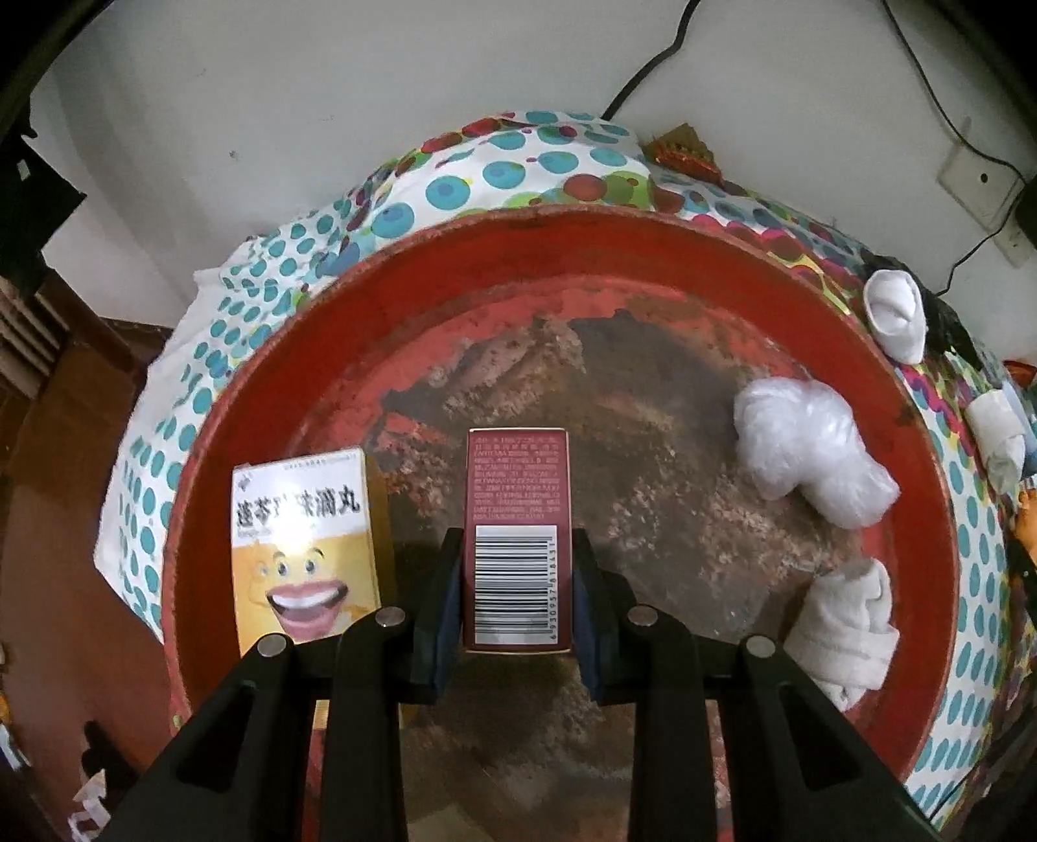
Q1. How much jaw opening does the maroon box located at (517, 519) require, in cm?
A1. 2.8 centimetres

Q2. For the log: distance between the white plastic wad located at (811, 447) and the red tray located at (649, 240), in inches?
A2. 4.6 inches

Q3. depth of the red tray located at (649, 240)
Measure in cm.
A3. 16.5 centimetres

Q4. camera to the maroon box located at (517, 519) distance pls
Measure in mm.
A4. 104 millimetres

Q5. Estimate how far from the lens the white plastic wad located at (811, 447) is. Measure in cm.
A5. 11.7 centimetres

